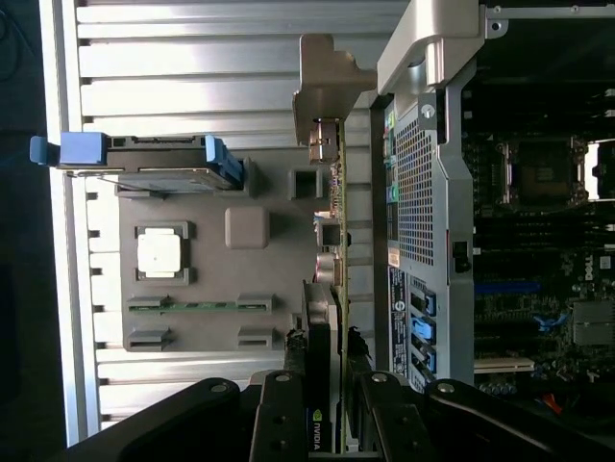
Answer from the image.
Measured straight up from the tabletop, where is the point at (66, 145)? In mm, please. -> 163mm
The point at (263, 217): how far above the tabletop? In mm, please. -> 144mm
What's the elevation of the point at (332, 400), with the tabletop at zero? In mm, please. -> 272mm
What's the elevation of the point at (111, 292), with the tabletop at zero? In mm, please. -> 0mm
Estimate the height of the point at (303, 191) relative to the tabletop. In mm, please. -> 28mm
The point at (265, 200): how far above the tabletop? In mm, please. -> 0mm
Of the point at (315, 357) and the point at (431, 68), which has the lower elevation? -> the point at (431, 68)
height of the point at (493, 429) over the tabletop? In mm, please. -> 319mm
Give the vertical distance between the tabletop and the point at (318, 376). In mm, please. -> 271mm
